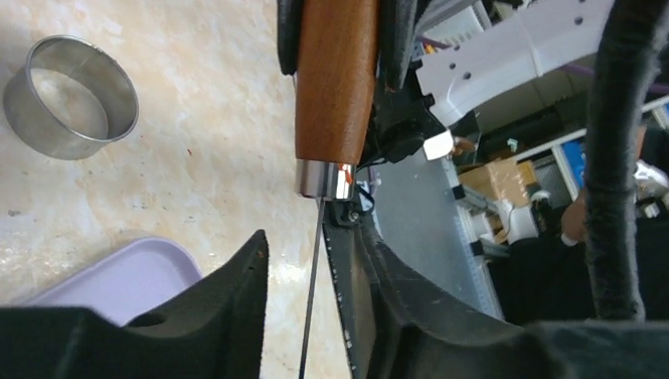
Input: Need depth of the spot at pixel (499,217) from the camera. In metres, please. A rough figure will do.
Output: Roughly 1.15m from the viewpoint.
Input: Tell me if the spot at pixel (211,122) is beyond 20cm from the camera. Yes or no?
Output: yes
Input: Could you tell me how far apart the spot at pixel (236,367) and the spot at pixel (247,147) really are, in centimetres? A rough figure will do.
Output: Straight line: 36cm.
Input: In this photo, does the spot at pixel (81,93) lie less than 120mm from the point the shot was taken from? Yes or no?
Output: no
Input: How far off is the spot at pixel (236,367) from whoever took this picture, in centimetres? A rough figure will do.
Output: Close to 8cm.
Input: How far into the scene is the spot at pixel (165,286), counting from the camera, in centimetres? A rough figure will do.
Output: It's roughly 29cm from the lens.
